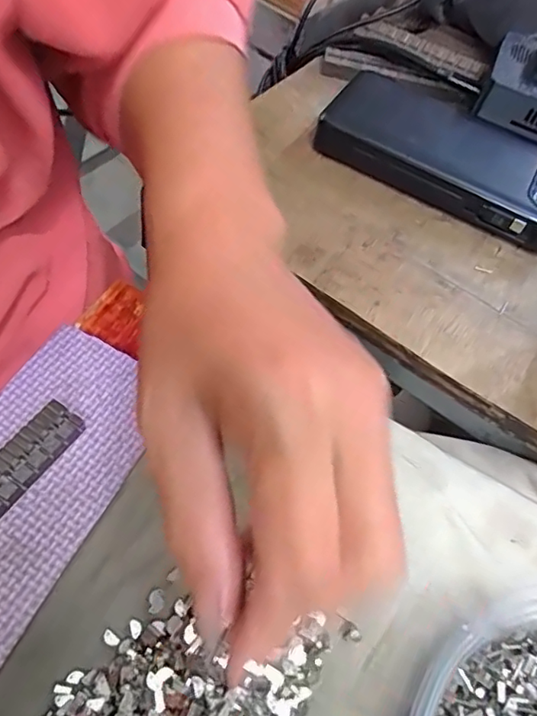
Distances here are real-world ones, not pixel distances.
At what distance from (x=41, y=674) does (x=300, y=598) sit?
0.13m

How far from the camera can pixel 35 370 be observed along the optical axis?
0.884 ft

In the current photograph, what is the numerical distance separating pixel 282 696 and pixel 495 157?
289 mm

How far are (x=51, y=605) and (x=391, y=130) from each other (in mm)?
289

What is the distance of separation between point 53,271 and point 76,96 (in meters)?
0.09

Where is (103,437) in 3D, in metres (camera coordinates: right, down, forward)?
(-0.075, 0.035, 0.257)

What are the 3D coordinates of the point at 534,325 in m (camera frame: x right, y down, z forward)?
(0.138, -0.017, 0.285)

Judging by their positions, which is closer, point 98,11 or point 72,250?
point 98,11

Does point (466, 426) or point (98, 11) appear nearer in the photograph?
point (98, 11)

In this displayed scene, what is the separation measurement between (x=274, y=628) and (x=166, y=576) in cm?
10.7

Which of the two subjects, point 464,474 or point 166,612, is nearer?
point 166,612

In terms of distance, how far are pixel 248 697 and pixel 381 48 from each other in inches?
15.02

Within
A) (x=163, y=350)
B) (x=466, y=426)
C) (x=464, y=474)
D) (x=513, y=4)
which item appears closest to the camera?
(x=163, y=350)

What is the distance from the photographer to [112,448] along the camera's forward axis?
255 millimetres

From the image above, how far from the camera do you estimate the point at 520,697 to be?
188 mm

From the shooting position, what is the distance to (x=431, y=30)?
40.4cm

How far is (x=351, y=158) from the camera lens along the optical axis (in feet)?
1.08

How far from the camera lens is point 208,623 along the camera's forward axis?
14.2 centimetres

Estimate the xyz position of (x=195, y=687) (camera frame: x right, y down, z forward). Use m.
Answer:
(-0.025, 0.113, 0.199)

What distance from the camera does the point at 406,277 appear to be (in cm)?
29.2

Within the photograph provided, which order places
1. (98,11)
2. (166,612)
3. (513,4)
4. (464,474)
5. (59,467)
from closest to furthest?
(98,11), (166,612), (59,467), (464,474), (513,4)

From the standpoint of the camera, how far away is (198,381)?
0.14m

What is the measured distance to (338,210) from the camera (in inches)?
12.33
